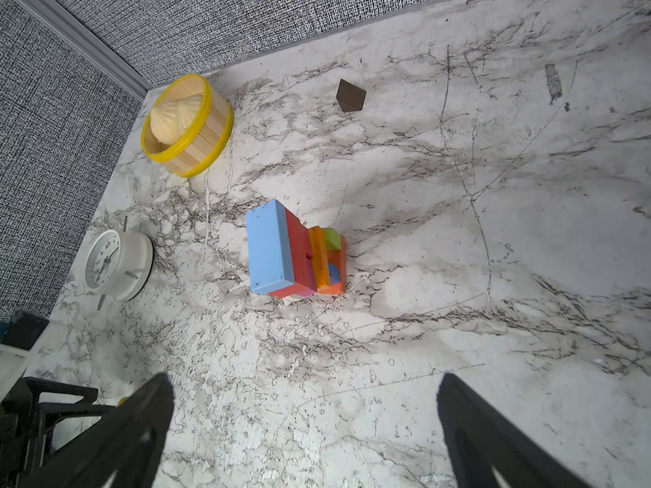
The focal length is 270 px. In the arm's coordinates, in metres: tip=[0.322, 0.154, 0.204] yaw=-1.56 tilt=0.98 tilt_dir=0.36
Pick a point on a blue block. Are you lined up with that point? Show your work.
Blue block: at (272, 275)
Going straight down, the gripper lands at: (398, 376)
Gap right in the picture ≈ -0.051 m
Gap up in the picture ≈ 0.061 m
Picture right, in the arm's axes = (cos(yaw), sin(yaw)) = (cos(-1.56), sin(-1.56)) = (0.011, -1.000)
Picture up, in the arm's axes = (-sin(yaw), cos(yaw)) = (1.000, 0.011)
Move = gap right · picture right + gap up · picture up = -0.051 · (0.011, -1.000) + 0.061 · (1.000, 0.011) = (0.060, 0.052) m
New position = tip + move = (0.322, 0.154) + (0.060, 0.052) = (0.382, 0.206) m
Distance to move = √(0.060² + 0.052²) = 0.079 m
Lined up (within 0.02 m)? 0.079 ≥ 0.02, so no
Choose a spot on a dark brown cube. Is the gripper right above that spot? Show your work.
Dark brown cube: at (351, 95)
Going straight down, the gripper lands at: (398, 376)
Gap right in the picture ≈ -0.011 m
Gap up in the picture ≈ 0.316 m
Picture right, in the arm's axes = (cos(yaw), sin(yaw)) = (cos(-1.56), sin(-1.56)) = (0.011, -1.000)
Picture up, in the arm's axes = (-sin(yaw), cos(yaw)) = (1.000, 0.011)
Move = gap right · picture right + gap up · picture up = -0.011 · (0.011, -1.000) + 0.316 · (1.000, 0.011) = (0.316, 0.014) m
New position = tip + move = (0.322, 0.154) + (0.316, 0.014) = (0.638, 0.168) m
Distance to move = √(0.316² + 0.014²) = 0.316 m
Lined up (within 0.02 m)? 0.316 ≥ 0.02, so no
